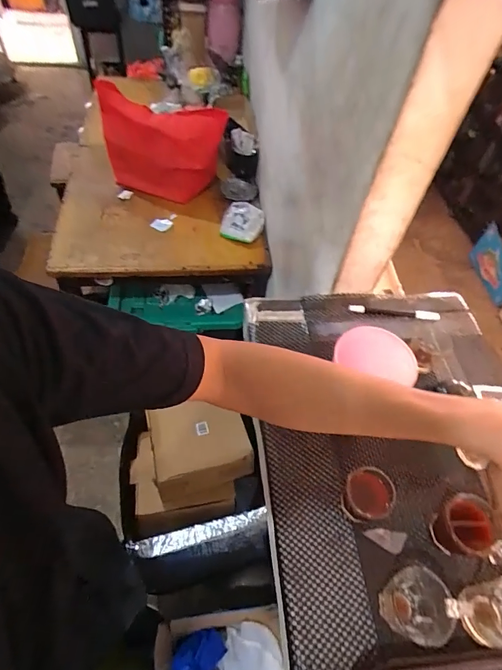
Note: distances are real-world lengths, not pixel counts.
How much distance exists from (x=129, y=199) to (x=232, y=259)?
0.368 metres

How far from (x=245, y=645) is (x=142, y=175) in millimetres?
1349

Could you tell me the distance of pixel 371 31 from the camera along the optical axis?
50.1cm

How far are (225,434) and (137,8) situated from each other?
236.5 centimetres

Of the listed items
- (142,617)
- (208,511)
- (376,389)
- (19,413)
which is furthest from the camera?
(142,617)

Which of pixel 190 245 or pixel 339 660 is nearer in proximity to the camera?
pixel 339 660

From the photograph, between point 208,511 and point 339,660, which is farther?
point 208,511

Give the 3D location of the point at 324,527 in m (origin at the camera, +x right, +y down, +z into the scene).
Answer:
(0.084, 0.218, 0.442)

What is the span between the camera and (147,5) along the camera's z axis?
79.76 inches

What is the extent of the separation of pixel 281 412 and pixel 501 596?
0.985 ft

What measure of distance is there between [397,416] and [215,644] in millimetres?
1069

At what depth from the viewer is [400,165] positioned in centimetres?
46.2

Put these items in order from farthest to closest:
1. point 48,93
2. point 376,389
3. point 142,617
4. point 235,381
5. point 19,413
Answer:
point 48,93
point 142,617
point 235,381
point 376,389
point 19,413

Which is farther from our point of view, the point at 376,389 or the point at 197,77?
the point at 197,77

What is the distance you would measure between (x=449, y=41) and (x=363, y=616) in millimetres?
563

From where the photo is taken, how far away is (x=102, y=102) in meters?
1.068

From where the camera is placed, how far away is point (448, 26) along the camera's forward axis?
35.1 cm

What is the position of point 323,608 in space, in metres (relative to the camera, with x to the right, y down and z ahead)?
(0.074, 0.279, 0.398)

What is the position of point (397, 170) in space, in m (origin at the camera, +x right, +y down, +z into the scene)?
(0.176, -0.197, 0.467)

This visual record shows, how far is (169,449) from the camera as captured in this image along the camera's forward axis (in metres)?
1.004

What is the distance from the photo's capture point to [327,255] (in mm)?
730

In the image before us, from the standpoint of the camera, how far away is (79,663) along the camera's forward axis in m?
0.417

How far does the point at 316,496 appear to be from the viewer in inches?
18.12
